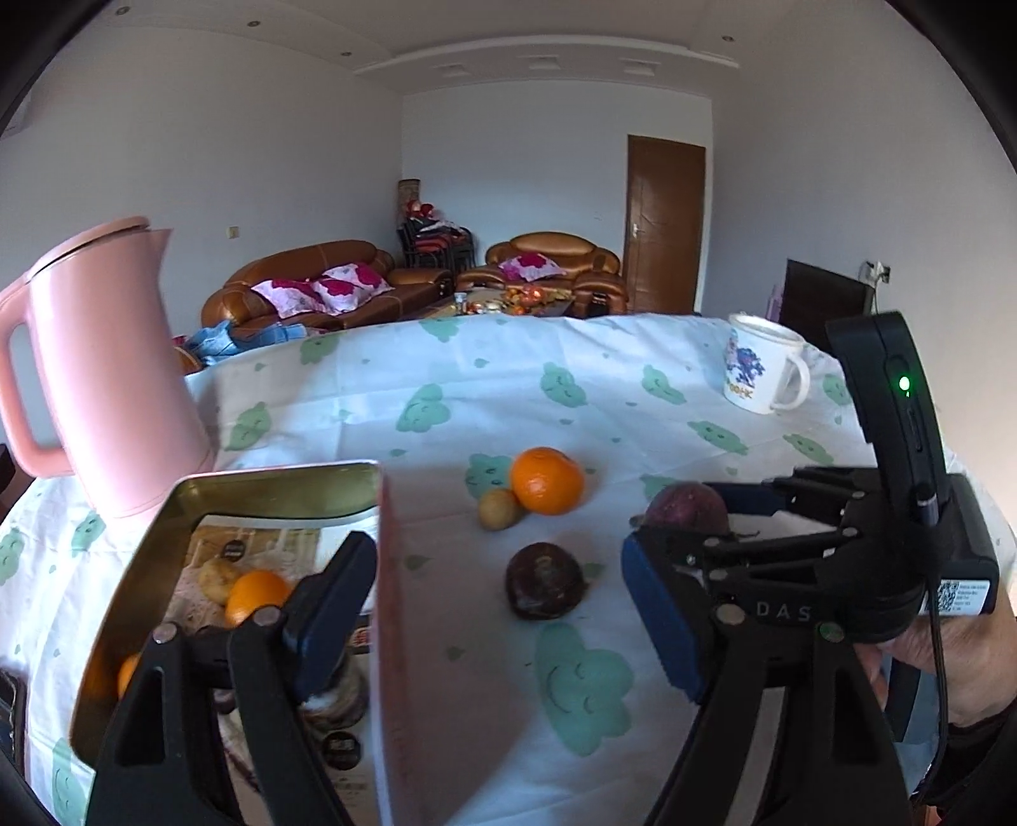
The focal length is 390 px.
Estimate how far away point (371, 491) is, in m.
0.223
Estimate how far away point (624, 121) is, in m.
2.985
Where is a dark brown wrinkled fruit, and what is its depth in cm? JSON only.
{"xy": [545, 583], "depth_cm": 17.2}
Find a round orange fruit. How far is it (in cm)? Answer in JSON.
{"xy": [545, 480], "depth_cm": 22.6}
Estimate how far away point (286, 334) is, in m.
1.338
